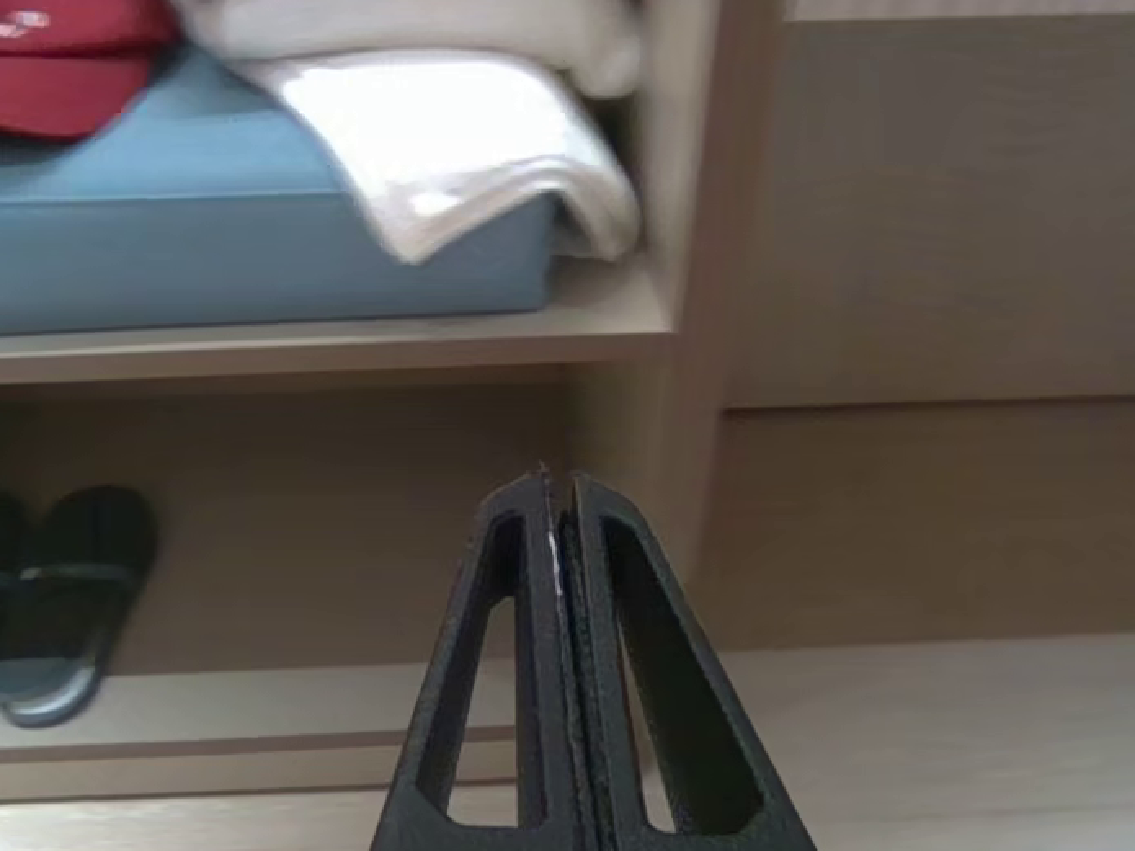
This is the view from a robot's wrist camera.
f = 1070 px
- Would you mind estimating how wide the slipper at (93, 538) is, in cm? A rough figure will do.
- About 10 cm across.
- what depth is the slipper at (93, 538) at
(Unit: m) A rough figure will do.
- The slipper at (93, 538) sits about 0.97 m away.
